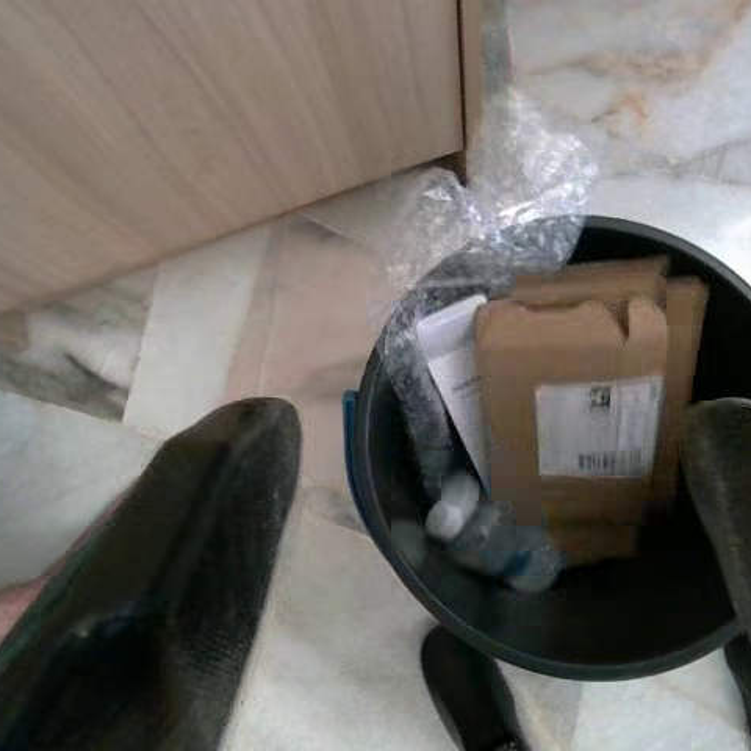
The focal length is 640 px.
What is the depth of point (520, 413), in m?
0.48
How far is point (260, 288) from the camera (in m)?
0.75
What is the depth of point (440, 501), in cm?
53.0
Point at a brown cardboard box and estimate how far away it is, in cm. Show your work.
Pixel: (568, 371)
Opposite edges: (487, 418), (657, 414)
Size in the image = √((657 - 487)² + (418 - 414)²) = 170 px
Physical size ≈ 12.7 cm
Depth = focal length · physical size / size in the image = 640 · 12.7 / 170 = 47.8 cm
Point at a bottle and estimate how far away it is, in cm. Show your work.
Pixel: (484, 540)
Opposite edges: (439, 499), (550, 585)
Size in the image = √((550 - 439)² + (585 - 499)²) = 140 px
Physical size ≈ 12.0 cm
Depth = focal length · physical size / size in the image = 640 · 12.0 / 140 = 54.9 cm
